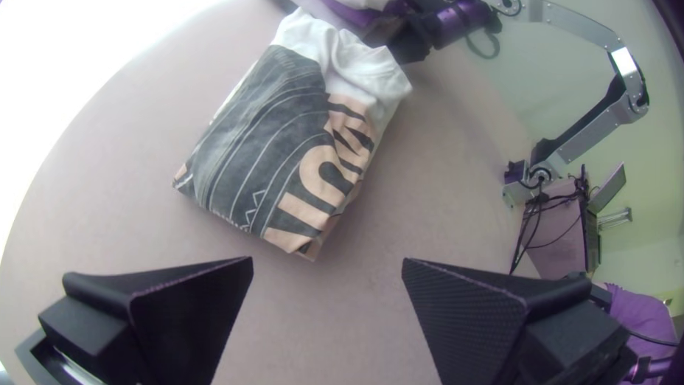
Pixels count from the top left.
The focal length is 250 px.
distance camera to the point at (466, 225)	392 mm
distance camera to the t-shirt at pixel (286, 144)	216 mm
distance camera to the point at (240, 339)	228 mm
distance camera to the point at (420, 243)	345 mm
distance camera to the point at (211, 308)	70 mm
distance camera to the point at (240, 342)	227 mm
